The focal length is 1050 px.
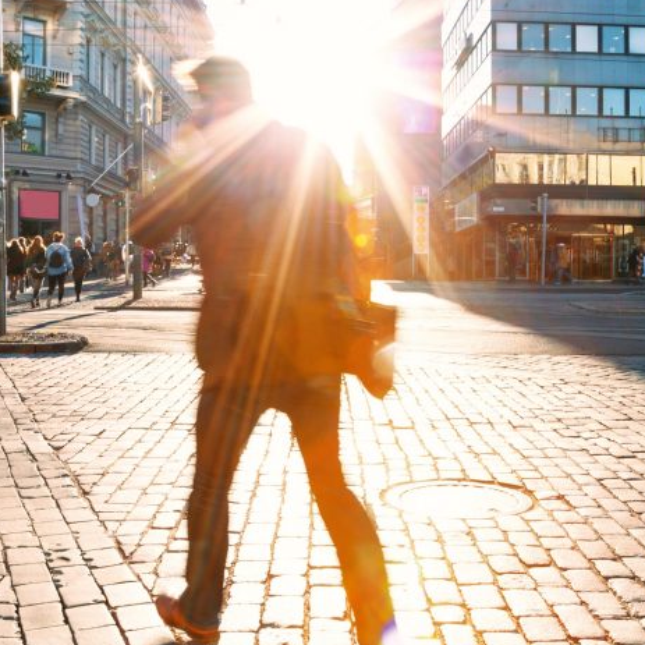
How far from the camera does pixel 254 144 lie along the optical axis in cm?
315

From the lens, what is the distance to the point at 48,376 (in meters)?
10.5

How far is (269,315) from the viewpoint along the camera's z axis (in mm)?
3096

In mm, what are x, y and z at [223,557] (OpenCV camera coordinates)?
(-320, 764, 3442)

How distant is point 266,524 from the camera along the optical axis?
479 centimetres

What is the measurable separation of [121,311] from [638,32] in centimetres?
3110

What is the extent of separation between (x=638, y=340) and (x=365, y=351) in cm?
1297

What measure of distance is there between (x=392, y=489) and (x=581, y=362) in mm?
6983

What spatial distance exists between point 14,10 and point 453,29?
22.9 meters

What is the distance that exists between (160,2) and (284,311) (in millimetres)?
67245

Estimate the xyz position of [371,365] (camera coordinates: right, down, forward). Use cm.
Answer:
(14, 12, 300)

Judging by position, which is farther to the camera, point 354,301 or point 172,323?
point 172,323

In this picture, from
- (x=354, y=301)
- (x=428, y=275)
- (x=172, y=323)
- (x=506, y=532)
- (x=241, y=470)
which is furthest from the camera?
(x=428, y=275)

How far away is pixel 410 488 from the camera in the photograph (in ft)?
18.2

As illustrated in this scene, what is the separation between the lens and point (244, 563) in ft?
13.9

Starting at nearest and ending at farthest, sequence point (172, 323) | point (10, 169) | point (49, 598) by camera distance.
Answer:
point (49, 598), point (172, 323), point (10, 169)

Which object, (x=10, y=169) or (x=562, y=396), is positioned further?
(x=10, y=169)

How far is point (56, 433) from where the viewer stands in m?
7.16

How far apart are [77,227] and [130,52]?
1483 cm

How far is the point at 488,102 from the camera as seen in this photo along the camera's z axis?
44.4 metres

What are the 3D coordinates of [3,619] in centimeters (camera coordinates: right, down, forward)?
(-106, 98, 355)

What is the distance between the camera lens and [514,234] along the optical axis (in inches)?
1848

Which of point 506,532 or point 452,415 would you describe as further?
point 452,415
